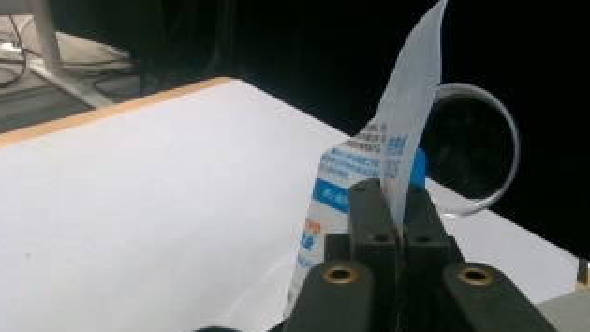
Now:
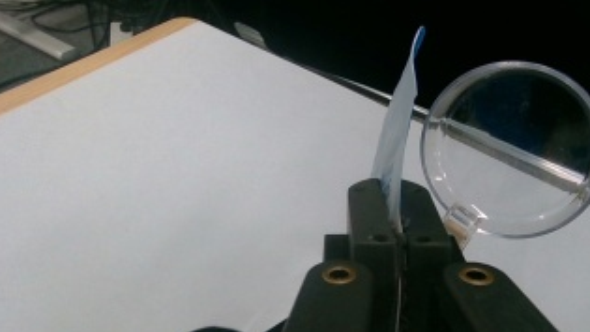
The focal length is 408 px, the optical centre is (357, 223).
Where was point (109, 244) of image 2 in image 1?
[142, 224]
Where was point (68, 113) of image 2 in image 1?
[125, 131]
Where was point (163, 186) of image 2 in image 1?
[191, 190]
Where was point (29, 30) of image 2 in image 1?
[89, 92]
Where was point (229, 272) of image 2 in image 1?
[234, 256]
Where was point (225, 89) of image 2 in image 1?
[251, 129]
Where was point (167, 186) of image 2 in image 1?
[194, 190]
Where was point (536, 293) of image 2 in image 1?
hidden
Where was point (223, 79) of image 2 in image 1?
[251, 122]
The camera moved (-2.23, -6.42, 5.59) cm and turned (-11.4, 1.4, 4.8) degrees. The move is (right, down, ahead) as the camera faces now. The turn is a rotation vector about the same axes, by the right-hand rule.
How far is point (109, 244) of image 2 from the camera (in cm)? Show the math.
In image 1: (142, 224)
Lens distortion: small
With the camera's turn undone = (142, 224) rotated by (11.4, -1.4, -4.8) degrees = (123, 160)
Disparity in y = 160 - 244 = -84 px
Pixels from centre = 160 - 223 = -63 px
Depth = (focal length * move down - pixels from centre * move ahead) / disparity = (408 * (-6.42) - (-63) * 5.59) / (-84) = (-2619.36 - (-352.17)) / (-84) = -2267.19 / (-84) = 27.0 cm
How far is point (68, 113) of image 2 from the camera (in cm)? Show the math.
In image 1: (125, 131)
Lens distortion: small
With the camera's turn undone = (125, 131) rotated by (11.4, -1.4, -4.8) degrees = (85, 61)
Disparity in y = 61 - 113 = -52 px
Pixels from centre = 61 - 223 = -162 px
Depth = (focal length * move down - pixels from centre * move ahead) / disparity = (408 * (-6.42) - (-162) * 5.59) / (-52) = (-2619.36 - (-905.58)) / (-52) = -1713.78 / (-52) = 33.0 cm
